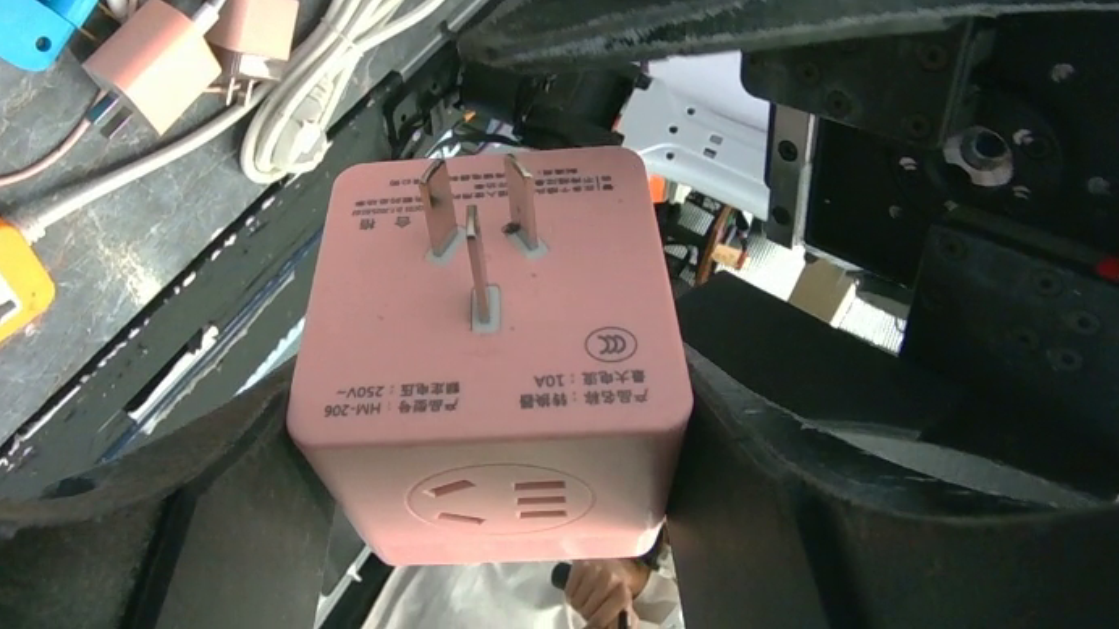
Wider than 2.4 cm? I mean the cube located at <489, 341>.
yes
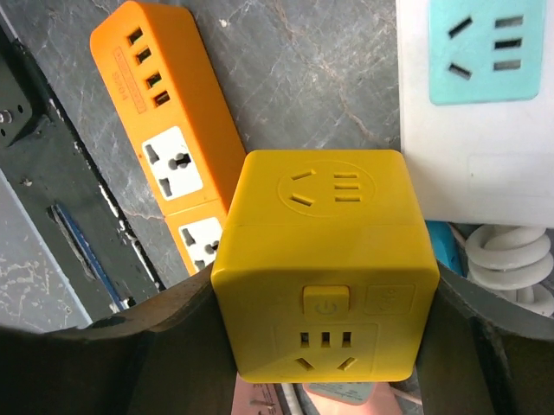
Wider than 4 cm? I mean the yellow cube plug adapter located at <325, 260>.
yes
